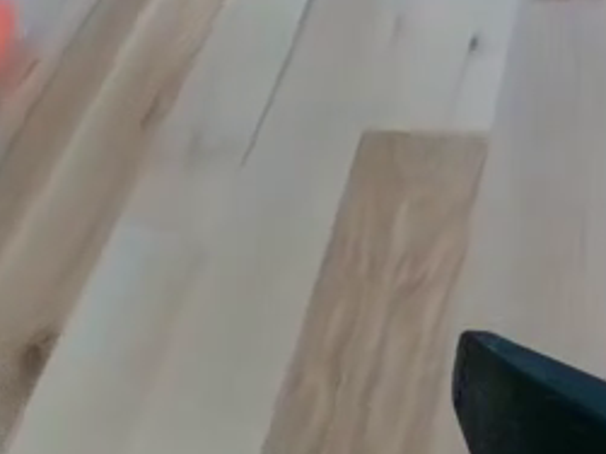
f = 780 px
Of pixel <37, 177> and pixel <385, 397>, which has the smaller depth?
Options: pixel <37, 177> | pixel <385, 397>
Answer: pixel <385, 397>
Okay, pixel <392, 382> versus pixel <488, 15>: which one's closer to the camera?
Options: pixel <392, 382> | pixel <488, 15>
Answer: pixel <392, 382>
Pixel <83, 208> to pixel <558, 194>, how far?
Options: 7.1 inches | 23.1 inches | 12.8 inches | 4.0 inches
Answer: 7.1 inches
How far from the camera would you say pixel <216, 177> is?
Options: 12.6 inches | 41.9 inches | 23.0 inches | 6.9 inches
Answer: 12.6 inches
How far is pixel <83, 208> from me, looking through this camera?
Options: 8.4 inches | 12.7 inches
Answer: 12.7 inches
